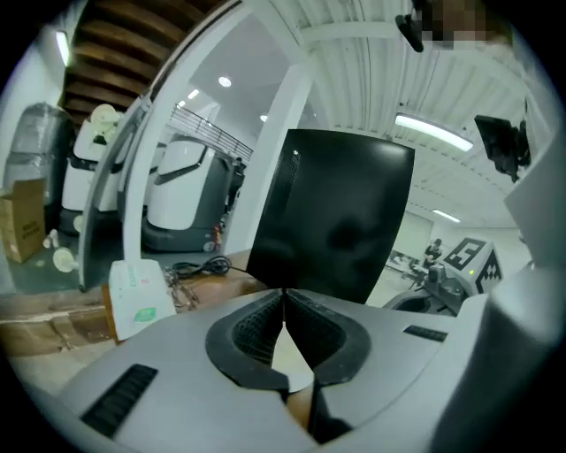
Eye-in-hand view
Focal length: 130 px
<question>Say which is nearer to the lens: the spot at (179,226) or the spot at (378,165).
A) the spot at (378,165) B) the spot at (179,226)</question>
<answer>A) the spot at (378,165)</answer>
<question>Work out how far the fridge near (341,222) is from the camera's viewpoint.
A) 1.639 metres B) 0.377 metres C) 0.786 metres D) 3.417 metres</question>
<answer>B) 0.377 metres</answer>
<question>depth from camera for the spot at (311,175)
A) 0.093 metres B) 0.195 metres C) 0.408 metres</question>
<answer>C) 0.408 metres</answer>
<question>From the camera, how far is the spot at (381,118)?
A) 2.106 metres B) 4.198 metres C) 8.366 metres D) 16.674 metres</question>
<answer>A) 2.106 metres</answer>
